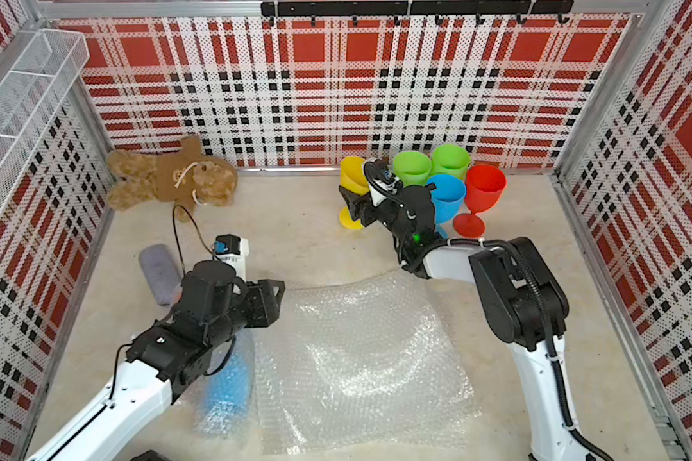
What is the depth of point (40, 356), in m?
0.94
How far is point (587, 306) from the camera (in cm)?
98.6
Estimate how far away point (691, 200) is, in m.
0.85
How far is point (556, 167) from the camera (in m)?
1.26
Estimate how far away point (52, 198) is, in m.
0.99
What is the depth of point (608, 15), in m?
0.95
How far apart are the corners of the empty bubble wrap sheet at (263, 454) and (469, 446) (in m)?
0.36
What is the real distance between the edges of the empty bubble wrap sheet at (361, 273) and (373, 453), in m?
0.34
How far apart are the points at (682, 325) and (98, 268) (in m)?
1.19
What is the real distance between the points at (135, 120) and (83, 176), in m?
0.18
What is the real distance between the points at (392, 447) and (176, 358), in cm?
45.5
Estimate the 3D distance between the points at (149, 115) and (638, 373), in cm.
119.5
